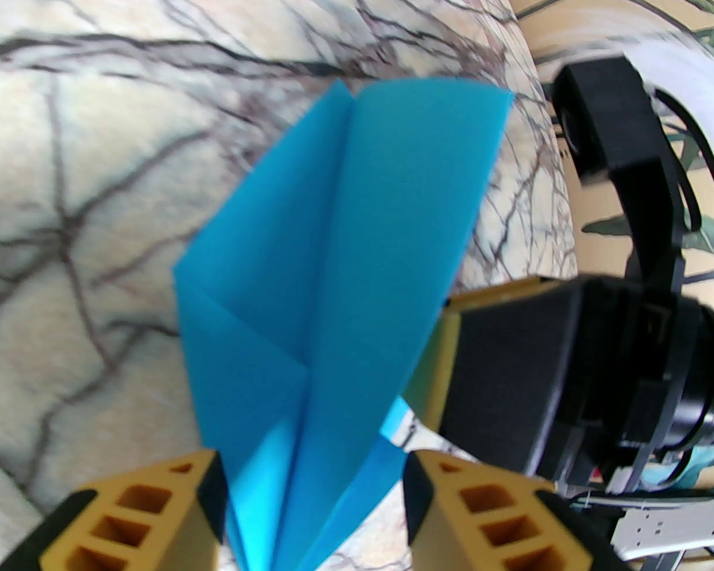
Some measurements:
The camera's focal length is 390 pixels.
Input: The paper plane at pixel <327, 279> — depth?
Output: 12.7cm
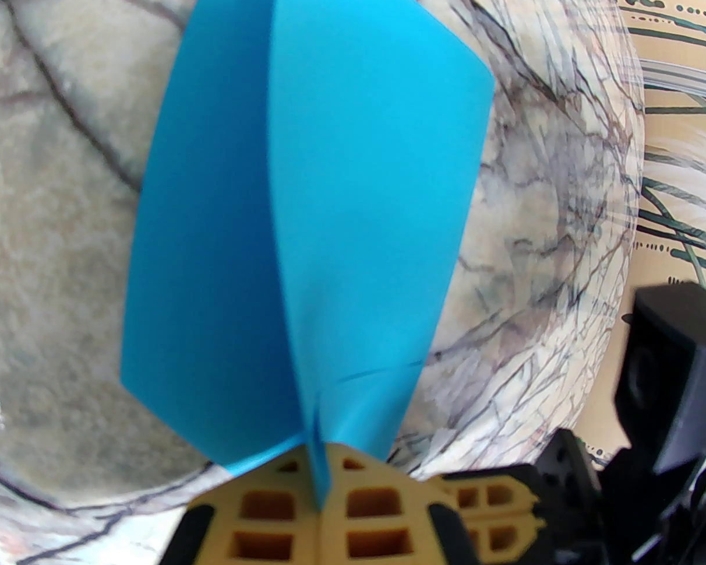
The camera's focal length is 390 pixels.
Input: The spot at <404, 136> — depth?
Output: 9.3cm
